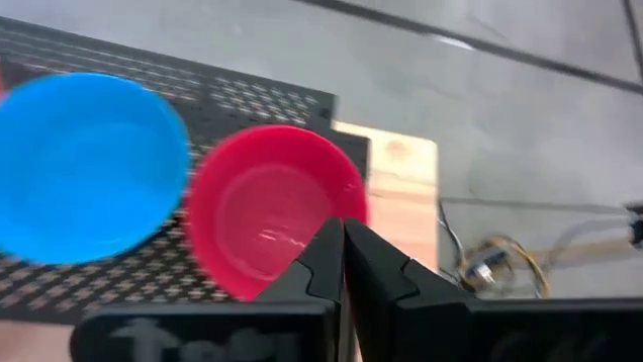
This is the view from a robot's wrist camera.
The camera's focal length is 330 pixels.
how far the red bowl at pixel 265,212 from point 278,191 About 1.9 centimeters apart.
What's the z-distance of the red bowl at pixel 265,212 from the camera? 24.5 centimeters.
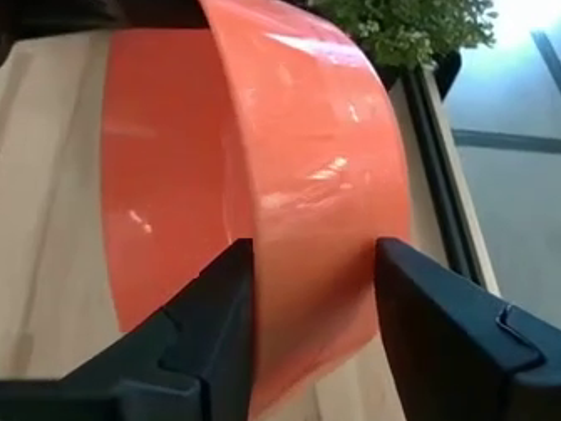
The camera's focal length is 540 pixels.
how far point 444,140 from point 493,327 About 51.6 centimeters apart.
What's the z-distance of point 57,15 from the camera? 13.5 centimeters.
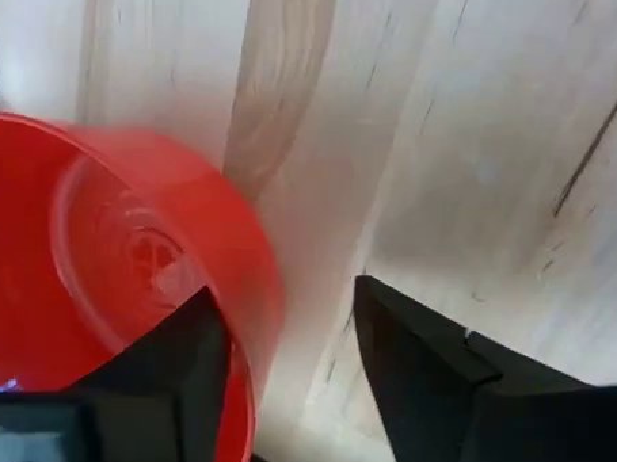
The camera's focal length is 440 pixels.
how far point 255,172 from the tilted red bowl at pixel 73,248 About 8.4 centimeters apart.
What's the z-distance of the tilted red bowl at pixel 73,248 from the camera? 15.8 centimeters.
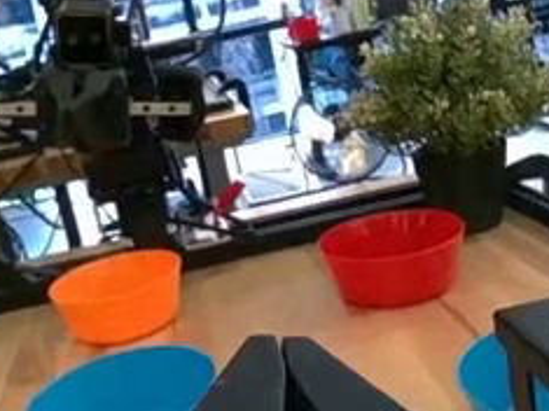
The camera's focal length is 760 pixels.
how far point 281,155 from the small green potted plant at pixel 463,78 About 361.8 centimeters apart.
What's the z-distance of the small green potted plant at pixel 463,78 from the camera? 64.5 centimeters.
